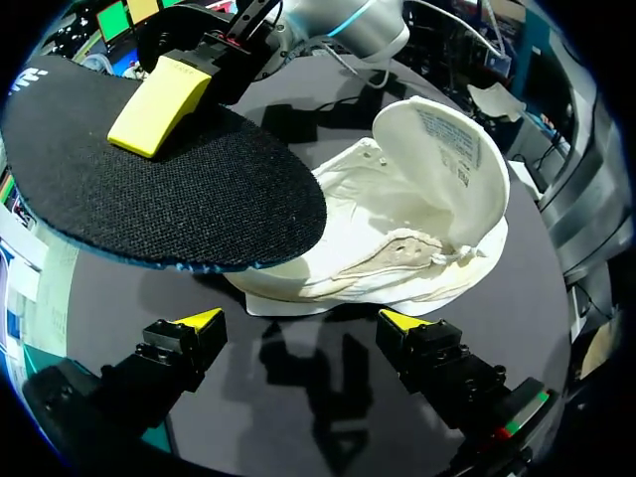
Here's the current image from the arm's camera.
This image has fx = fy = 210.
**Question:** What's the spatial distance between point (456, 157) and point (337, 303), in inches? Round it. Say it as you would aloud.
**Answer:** six inches

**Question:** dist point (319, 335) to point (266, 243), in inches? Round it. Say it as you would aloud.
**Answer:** six inches

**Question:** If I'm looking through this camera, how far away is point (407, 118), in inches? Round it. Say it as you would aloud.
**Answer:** three inches

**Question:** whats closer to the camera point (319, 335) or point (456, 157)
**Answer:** point (456, 157)

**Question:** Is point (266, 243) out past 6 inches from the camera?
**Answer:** no

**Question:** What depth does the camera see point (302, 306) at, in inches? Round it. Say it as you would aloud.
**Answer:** seven inches

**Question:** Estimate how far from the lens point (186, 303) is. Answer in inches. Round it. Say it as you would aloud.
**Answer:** eight inches

